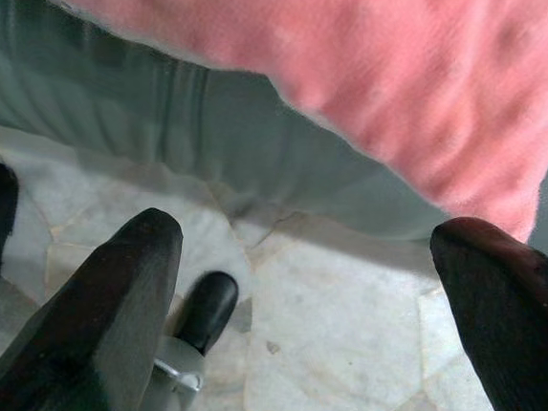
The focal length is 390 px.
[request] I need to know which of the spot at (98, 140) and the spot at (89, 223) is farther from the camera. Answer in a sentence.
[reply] That's the spot at (89, 223).
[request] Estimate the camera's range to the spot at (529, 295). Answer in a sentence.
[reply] That's 67 millimetres.
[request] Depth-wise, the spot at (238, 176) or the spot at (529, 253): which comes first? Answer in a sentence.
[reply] I'd say the spot at (529, 253).
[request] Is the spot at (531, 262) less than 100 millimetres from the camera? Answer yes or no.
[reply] yes
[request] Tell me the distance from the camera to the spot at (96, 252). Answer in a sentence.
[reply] It's roughly 77 millimetres from the lens.
